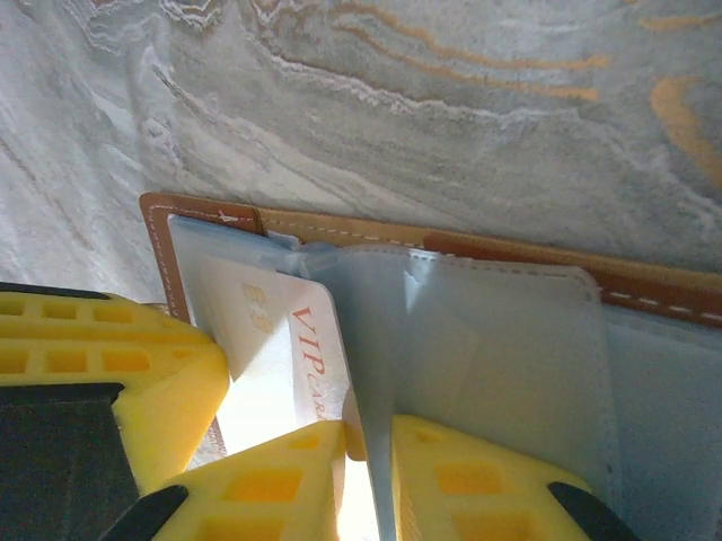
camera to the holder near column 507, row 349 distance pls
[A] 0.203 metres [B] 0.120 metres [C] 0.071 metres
[C]
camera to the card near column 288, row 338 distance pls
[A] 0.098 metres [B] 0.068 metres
[A]
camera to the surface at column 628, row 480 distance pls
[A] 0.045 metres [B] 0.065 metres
[B]
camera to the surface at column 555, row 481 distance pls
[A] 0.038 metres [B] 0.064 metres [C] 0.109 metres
[B]
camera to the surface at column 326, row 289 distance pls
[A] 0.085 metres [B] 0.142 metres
[A]
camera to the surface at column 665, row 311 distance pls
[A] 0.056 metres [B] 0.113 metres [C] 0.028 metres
[A]
